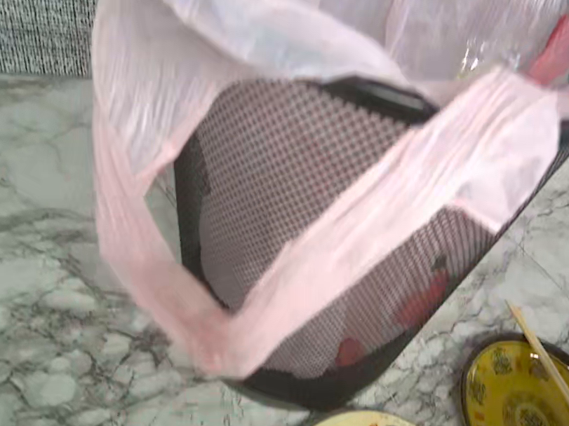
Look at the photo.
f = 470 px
Tell me the distance from the viewpoint to the spot at column 379, row 221. Give it in cm.
9.9 cm.
Compute the depth of the spot at column 133, row 340 in camera coordinates. Give it in cm.
35.5 cm.
How far is the spot at column 298, row 394 from where the picture was taken? Give it in cm.
32.3 cm.
